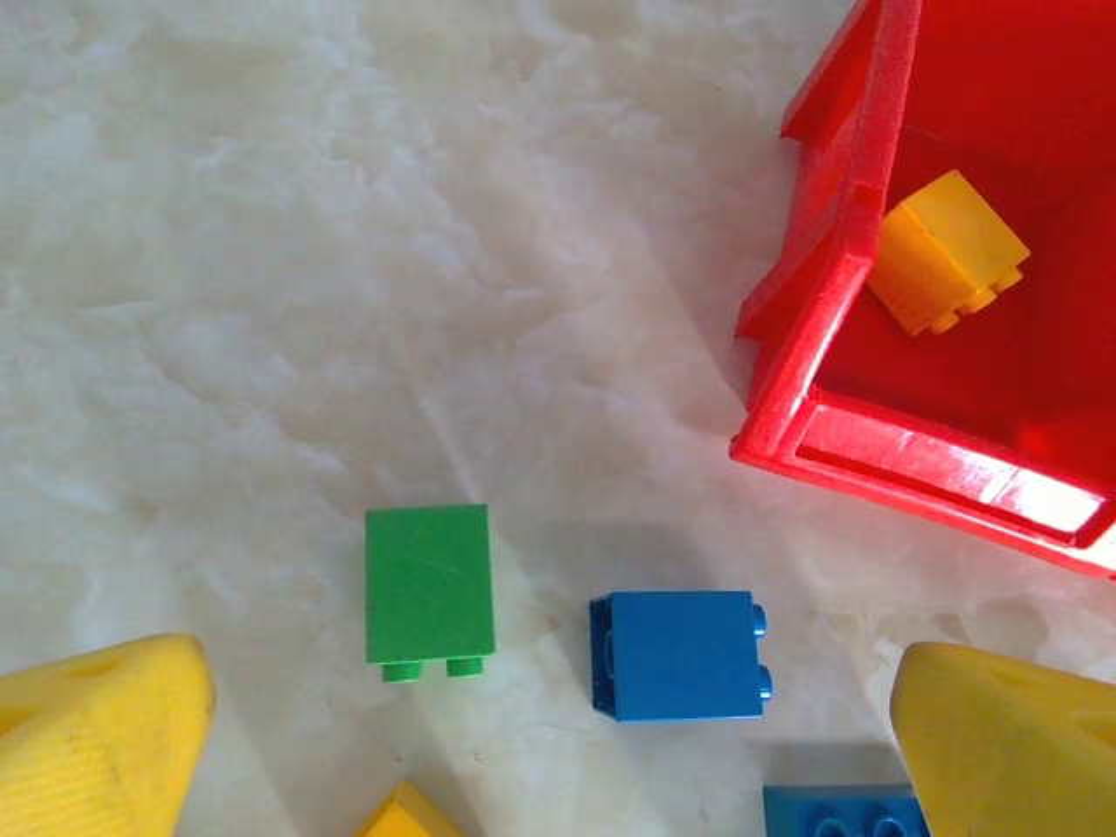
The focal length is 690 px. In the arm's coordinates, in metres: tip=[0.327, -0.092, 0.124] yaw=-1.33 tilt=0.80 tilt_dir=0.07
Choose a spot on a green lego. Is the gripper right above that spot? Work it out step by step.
Green lego: pixel (428, 593)
Where the gripper would land: (493, 668)
Gap right in the picture ≈ -0.017 m
Gap up in the picture ≈ 0.018 m
Picture right, in the arm's axes = (cos(yaw), sin(yaw)) = (cos(-1.33), sin(-1.33)) = (0.238, -0.971)
Picture up, in the arm's axes = (-sin(yaw), cos(yaw)) = (0.971, 0.238)
Move = gap right * picture right + gap up * picture up = -0.017 * (0.238, -0.971) + 0.018 * (0.971, 0.238) = (0.013, 0.021) m
New position = tip + move = (0.327, -0.092) + (0.013, 0.021) = (0.340, -0.071) m
Length of the move = sqrt(0.013^2 + 0.021^2) = 0.025 m
Lined up (within 0.02 m)? 0.025 >= 0.02, so no
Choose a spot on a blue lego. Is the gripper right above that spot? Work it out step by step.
Blue lego: pixel (675, 654)
Where the gripper would land: (493, 668)
Gap right in the picture ≈ 0.046 m
Gap up in the picture ≈ 0.003 m
Picture right, in the arm's axes = (cos(yaw), sin(yaw)) = (cos(-1.33), sin(-1.33)) = (0.238, -0.971)
Picture up, in the arm's axes = (-sin(yaw), cos(yaw)) = (0.971, 0.238)
Move = gap right * picture right + gap up * picture up = 0.046 * (0.238, -0.971) + 0.003 * (0.971, 0.238) = (0.014, -0.044) m
New position = tip + move = (0.327, -0.092) + (0.014, -0.044) = (0.341, -0.136) m
Length of the move = sqrt(0.014^2 + (-0.044)^2) = 0.046 m
Lined up (within 0.02 m)? 0.046 >= 0.02, so no
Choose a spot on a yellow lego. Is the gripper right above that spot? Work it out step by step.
Yellow lego: pixel (951, 257)
Where the gripper would land: (493, 668)
Gap right in the picture ≈ 0.142 m
Gap up in the picture ≈ 0.125 m
Picture right, in the arm's axes = (cos(yaw), sin(yaw)) = (cos(-1.33), sin(-1.33)) = (0.238, -0.971)
Picture up, in the arm's axes = (-sin(yaw), cos(yaw)) = (0.971, 0.238)
Move = gap right * picture right + gap up * picture up = 0.142 * (0.238, -0.971) + 0.125 * (0.971, 0.238) = (0.155, -0.108) m
New position = tip + move = (0.327, -0.092) + (0.155, -0.108) = (0.482, -0.200) m
Length of the move = sqrt(0.155^2 + (-0.108)^2) = 0.189 m
Lined up (within 0.02 m)? 0.189 >= 0.02, so no
